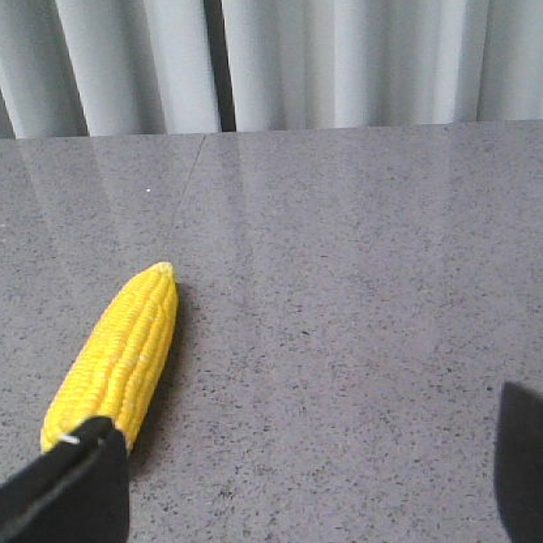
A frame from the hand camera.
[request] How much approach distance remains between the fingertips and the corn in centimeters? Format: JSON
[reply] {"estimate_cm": 20.6}
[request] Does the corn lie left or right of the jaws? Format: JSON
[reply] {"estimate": "left"}
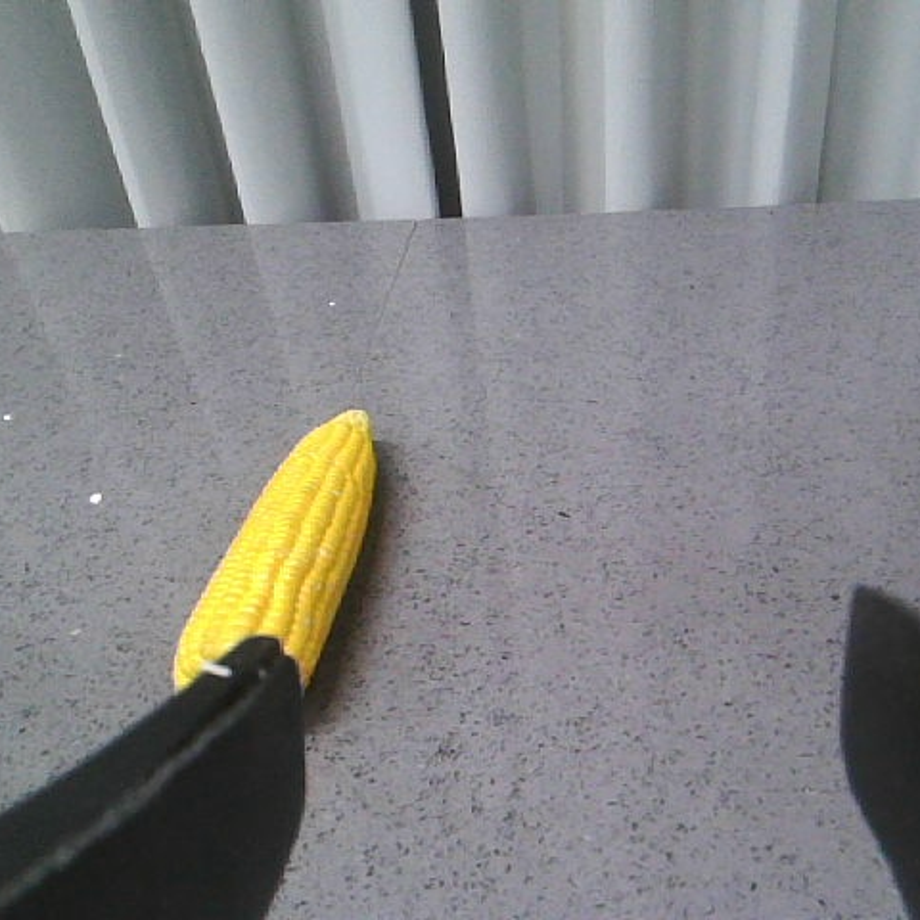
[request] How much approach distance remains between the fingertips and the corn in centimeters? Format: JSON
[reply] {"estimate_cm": 20.5}
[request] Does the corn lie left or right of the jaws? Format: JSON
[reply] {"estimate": "left"}
